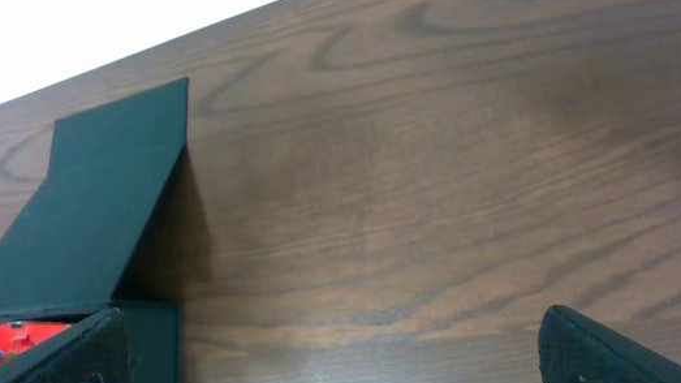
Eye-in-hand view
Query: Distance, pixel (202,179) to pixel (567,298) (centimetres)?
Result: ~32.6 cm
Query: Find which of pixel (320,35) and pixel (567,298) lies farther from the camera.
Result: pixel (320,35)
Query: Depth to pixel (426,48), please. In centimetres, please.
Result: ~37.1 cm
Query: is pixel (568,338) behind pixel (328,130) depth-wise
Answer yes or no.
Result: no
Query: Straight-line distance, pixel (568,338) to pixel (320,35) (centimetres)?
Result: ~38.1 cm
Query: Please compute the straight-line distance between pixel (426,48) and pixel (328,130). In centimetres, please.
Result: ~11.2 cm
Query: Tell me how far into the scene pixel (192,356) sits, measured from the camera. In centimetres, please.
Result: ~36.6 cm
